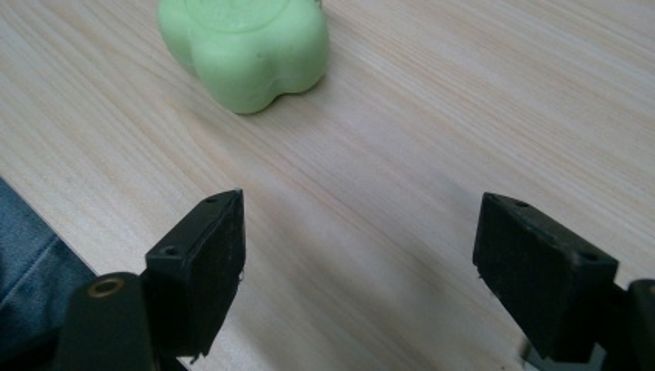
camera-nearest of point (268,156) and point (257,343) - Point (257,343).
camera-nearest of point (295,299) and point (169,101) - Point (295,299).
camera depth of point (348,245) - 12.6 cm.
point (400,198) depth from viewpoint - 13.1 cm.
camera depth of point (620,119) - 14.0 cm.
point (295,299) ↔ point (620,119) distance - 15.2 cm.
